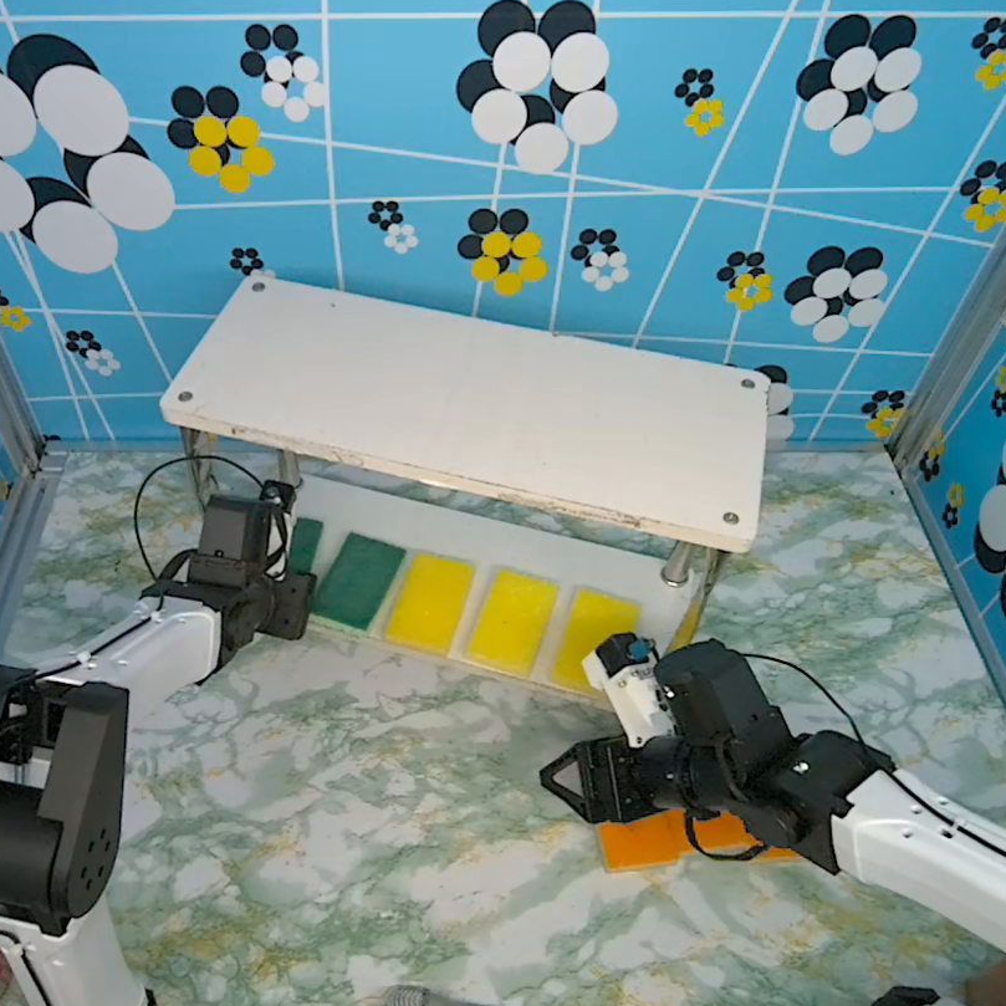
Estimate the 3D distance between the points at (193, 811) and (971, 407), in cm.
103.0
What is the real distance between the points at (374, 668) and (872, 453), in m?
0.739
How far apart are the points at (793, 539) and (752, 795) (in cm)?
59.0
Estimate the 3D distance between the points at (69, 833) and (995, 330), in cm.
112.3
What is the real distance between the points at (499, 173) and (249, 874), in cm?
76.2
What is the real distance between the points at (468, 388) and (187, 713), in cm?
47.0
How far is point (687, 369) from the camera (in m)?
0.815
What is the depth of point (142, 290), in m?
1.093
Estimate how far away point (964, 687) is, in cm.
99.7
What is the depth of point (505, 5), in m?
0.850
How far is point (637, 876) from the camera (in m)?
0.874
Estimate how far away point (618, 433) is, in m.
0.760
